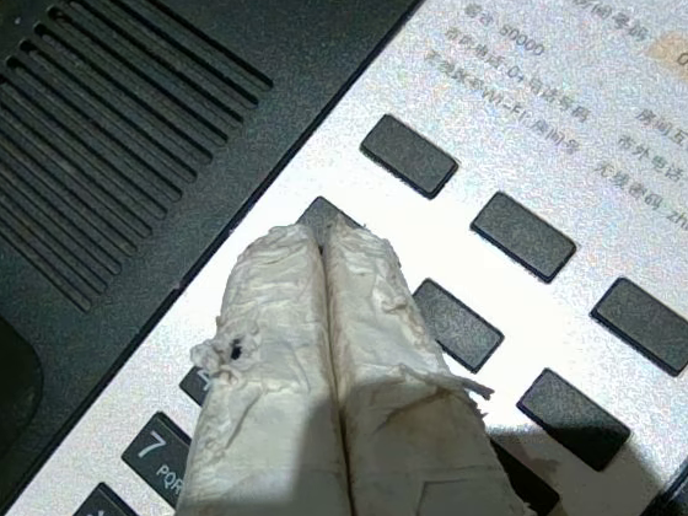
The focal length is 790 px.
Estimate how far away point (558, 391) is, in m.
0.12
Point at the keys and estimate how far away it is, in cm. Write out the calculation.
Pixel: (525, 234)
Endpoints: (484, 207), (564, 266)
Size in the image = sqrt((564 - 484)**2 + (266 - 207)**2) = 99 px
Physical size ~ 1.5 cm
Distance from the camera = focal length * physical size / size in the image = 790 * 1.5 / 99 = 12.0 cm
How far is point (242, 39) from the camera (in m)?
0.14
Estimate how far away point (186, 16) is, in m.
0.15
